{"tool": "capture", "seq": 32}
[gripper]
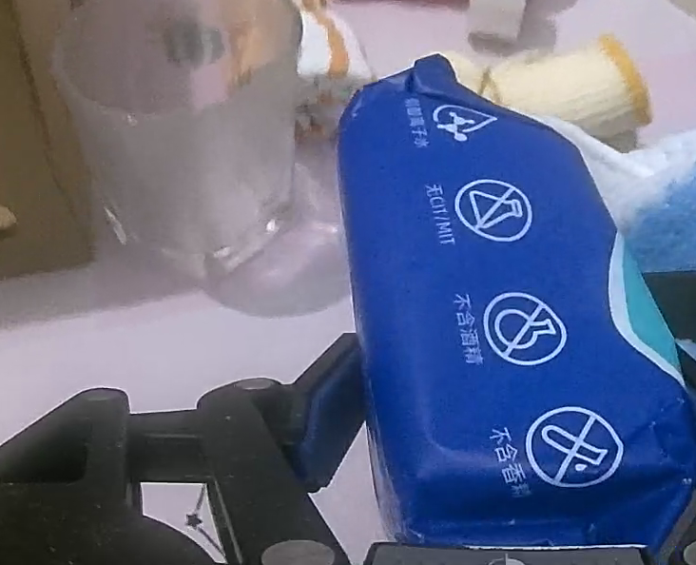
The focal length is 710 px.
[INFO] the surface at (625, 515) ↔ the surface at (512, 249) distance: 0.049 meters
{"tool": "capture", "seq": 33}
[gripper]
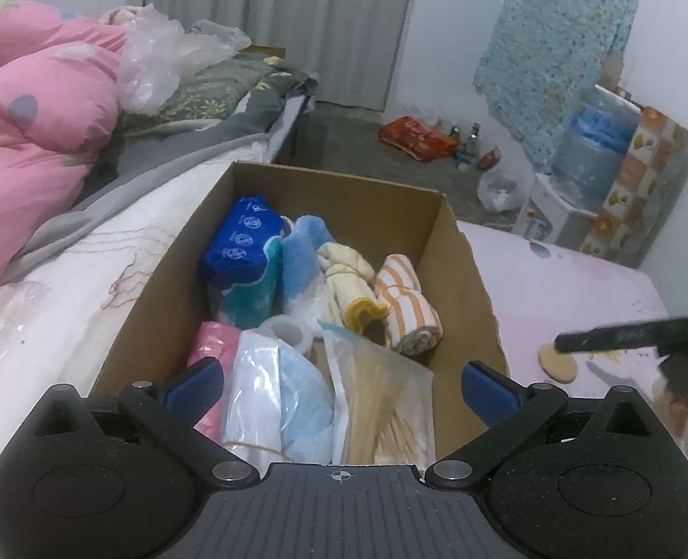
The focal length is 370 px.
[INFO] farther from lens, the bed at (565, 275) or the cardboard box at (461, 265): The bed
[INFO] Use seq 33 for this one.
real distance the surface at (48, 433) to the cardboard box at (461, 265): 0.288 meters
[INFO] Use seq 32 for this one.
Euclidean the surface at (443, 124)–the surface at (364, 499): 0.112 meters
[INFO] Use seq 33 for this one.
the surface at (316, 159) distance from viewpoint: 1.775 meters
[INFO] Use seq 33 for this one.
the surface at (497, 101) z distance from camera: 1.925 meters
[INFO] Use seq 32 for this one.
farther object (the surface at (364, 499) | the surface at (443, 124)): The surface at (364, 499)
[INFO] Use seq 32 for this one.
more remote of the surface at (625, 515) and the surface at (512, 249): The surface at (512, 249)
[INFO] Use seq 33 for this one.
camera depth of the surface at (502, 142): 1.924 meters
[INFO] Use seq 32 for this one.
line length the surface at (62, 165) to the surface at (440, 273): 0.144 meters
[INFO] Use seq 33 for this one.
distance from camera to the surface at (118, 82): 0.457 meters
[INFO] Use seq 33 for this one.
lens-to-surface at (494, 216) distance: 1.592 meters
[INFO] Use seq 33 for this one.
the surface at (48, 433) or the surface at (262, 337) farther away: The surface at (262, 337)
